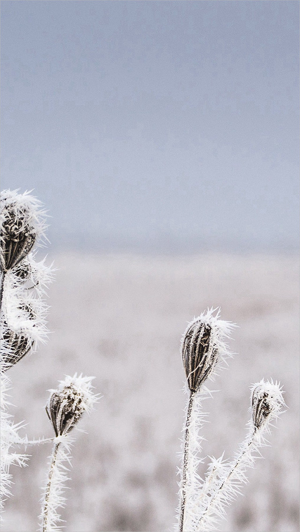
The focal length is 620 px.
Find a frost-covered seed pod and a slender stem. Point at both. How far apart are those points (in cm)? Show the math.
Frost-covered seed pod: at (205, 347), depth ≈ 34.6 cm
Slender stem: at (229, 474), depth ≈ 38.1 cm
Difference across the image ≈ 8.4 cm
Depth difference = 38.1 − 34.6 = 3.5 cm
Total distance = √(difference across the image² + depth difference²) = √(8.4² + 3.5²) = 9.1 cm
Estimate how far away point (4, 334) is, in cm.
34.1
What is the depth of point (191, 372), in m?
0.35
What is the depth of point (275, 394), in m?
0.36
